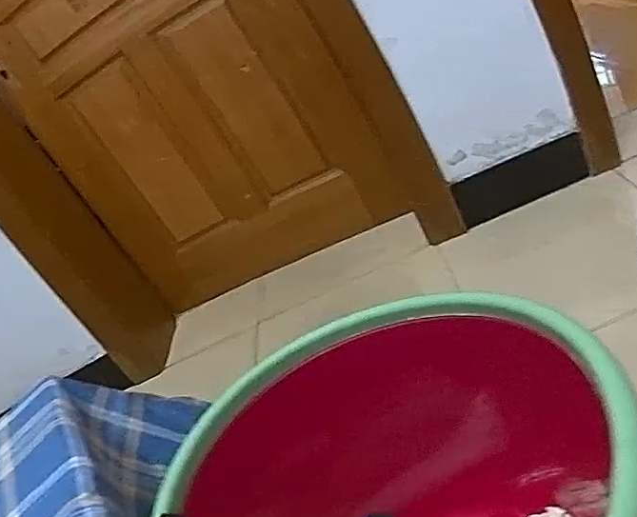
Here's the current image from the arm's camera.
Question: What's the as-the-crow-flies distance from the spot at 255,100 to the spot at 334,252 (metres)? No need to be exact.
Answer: 0.46 m

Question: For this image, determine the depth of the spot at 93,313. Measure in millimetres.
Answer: 1442 mm

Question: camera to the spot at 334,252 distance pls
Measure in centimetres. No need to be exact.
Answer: 159 cm

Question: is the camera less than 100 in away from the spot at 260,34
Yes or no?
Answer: yes

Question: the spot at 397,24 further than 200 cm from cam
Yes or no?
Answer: no

